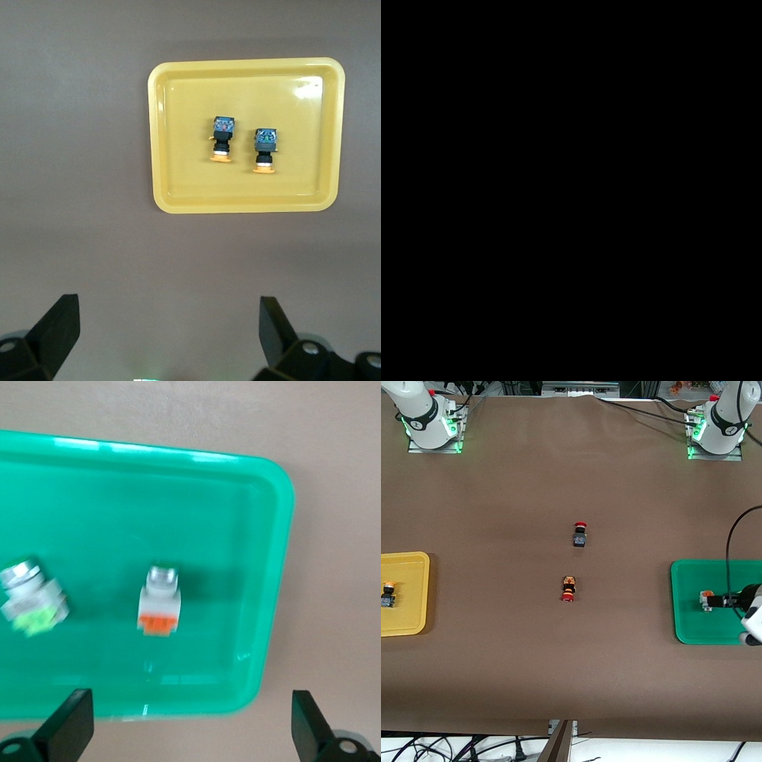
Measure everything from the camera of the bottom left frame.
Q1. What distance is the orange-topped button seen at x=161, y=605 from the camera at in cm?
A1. 29.7 cm.

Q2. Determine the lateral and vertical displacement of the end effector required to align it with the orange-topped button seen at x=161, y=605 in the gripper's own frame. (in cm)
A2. Left 3.7 cm and up 1.9 cm.

